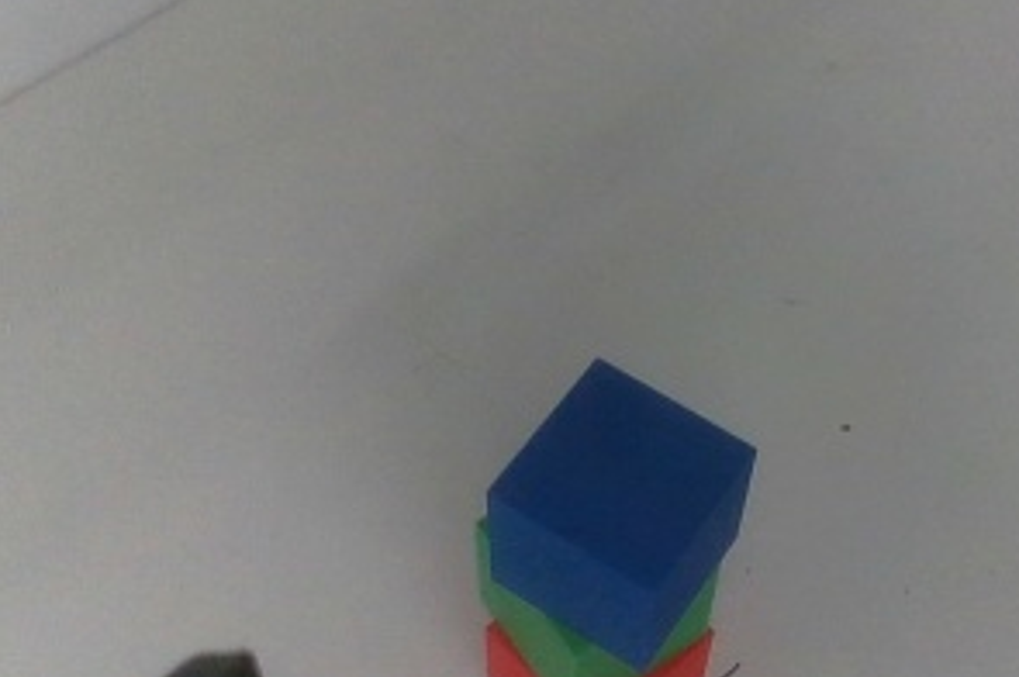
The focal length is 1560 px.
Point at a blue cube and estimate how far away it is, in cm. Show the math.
Position in the image: (616, 495)
Edges: (550, 612), (680, 408)
Size in pixels = sqrt((680 - 550)^2 + (612 - 408)^2) = 242 px
Actual size ≈ 6.5 cm
Depth = focal length * actual size / size in pixels = 1560 * 6.5 / 242 = 41.9 cm
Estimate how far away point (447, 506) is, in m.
0.57
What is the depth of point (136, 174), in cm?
64.3
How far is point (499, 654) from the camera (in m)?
0.49
